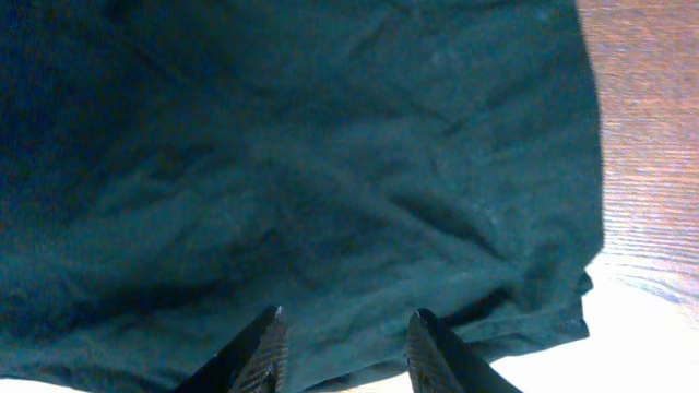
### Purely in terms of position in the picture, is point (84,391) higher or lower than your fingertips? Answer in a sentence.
Point (84,391) is lower in the picture.

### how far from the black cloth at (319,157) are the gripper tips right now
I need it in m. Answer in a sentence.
The separation between the fingertips and the black cloth measures 0.117 m.

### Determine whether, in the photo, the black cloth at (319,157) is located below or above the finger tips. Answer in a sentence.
In the photo, the black cloth at (319,157) is above the finger tips.

